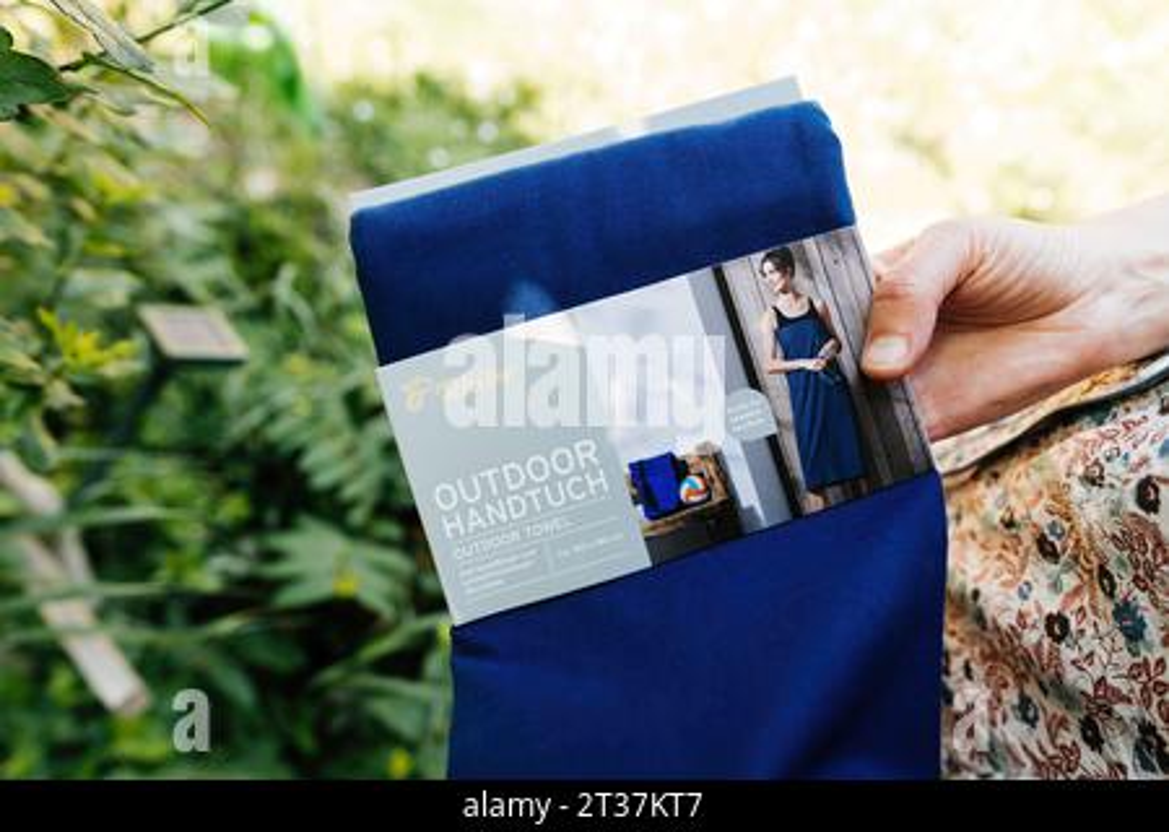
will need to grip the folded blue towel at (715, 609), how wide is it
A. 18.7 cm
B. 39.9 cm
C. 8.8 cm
A
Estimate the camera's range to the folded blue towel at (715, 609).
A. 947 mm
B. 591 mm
B
